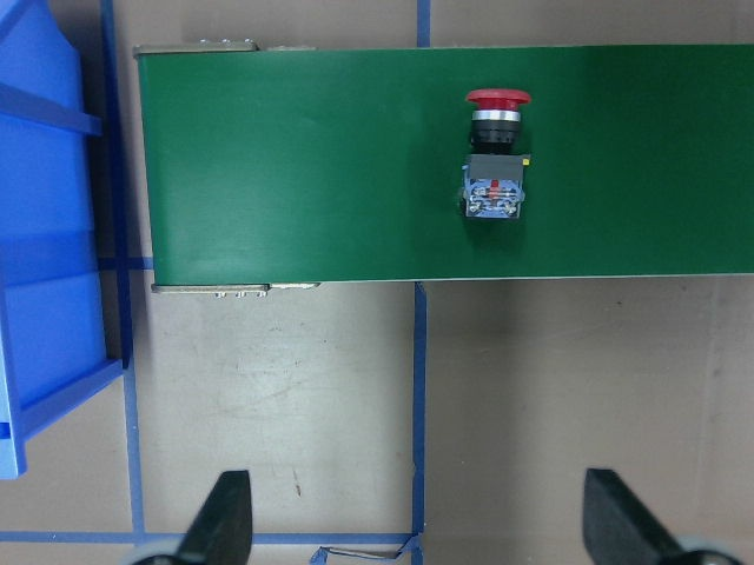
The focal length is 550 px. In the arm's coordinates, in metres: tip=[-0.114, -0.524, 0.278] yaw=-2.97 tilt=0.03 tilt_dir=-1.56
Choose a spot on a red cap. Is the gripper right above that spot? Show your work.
Red cap: pixel (490, 99)
Going straight down, the gripper lands at: (396, 324)
Gap right in the picture ≈ 0.061 m
Gap up in the picture ≈ 0.156 m
Picture right, in the arm's axes = (cos(yaw), sin(yaw)) = (cos(-2.97), sin(-2.97)) = (-0.985, -0.171)
Picture up, in the arm's axes = (-sin(yaw), cos(yaw)) = (0.171, -0.985)
Move = gap right * picture right + gap up * picture up = 0.061 * (-0.985, -0.171) + 0.156 * (0.171, -0.985) = (-0.033, -0.164) m
Goal = tip + move = (-0.114, -0.524) + (-0.033, -0.164) = (-0.147, -0.688) m
Length of the move = sqrt((-0.033)^2 + (-0.164)^2) = 0.167 m
Lined up (within 0.02 m)? 0.167 >= 0.02, so no
